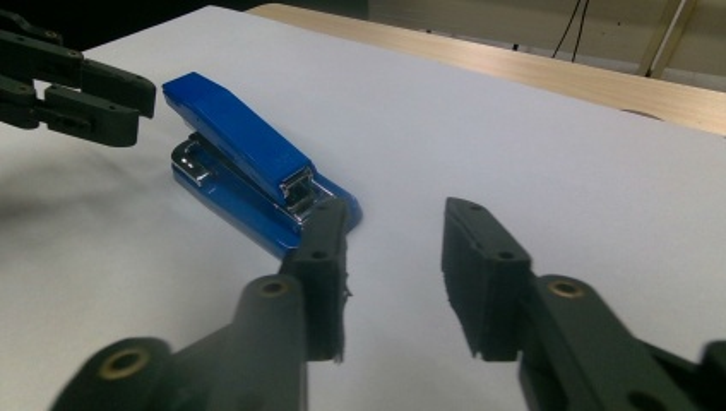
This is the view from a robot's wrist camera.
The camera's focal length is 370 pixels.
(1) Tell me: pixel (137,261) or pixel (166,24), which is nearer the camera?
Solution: pixel (137,261)
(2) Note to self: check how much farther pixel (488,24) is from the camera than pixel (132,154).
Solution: 102.6 cm
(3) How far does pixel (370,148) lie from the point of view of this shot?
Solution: 24.4 cm
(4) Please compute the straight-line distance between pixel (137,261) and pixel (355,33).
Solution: 37.1 cm
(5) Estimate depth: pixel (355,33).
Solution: 45.5 cm
